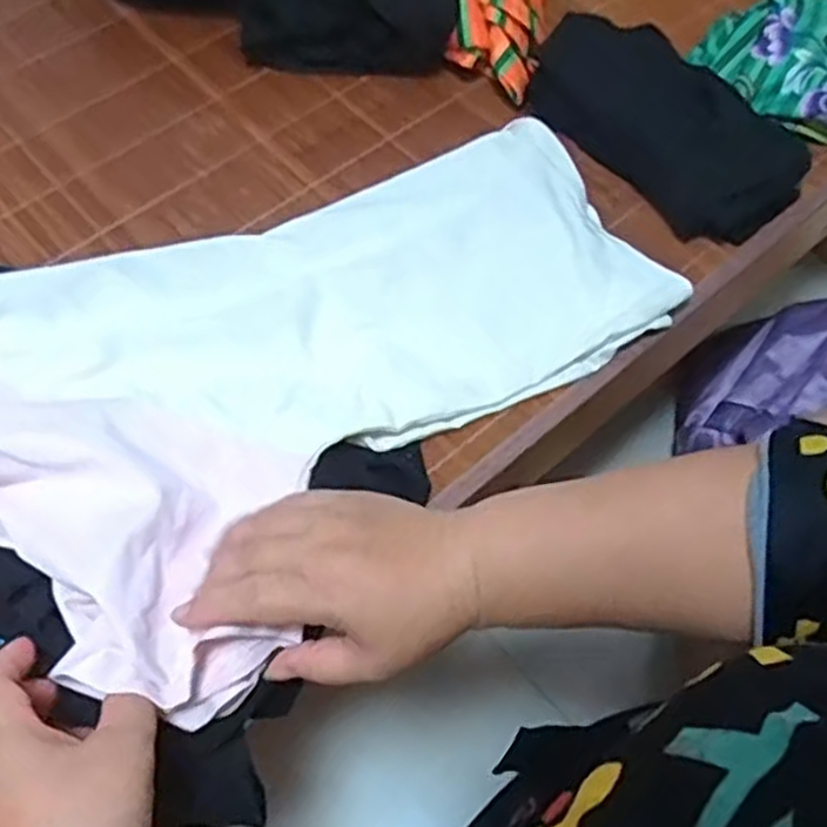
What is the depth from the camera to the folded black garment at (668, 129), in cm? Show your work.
Edges: (546, 38), (776, 215)
Real span across the view ≈ 20.1 cm
Apparent span = √((776 - 546)² + (215 - 38)²) = 290 px
Focal length ≈ 840 px
Distance from the camera = focal length × real span / apparent span = 840 × 20.1 / 290 = 58.2 cm
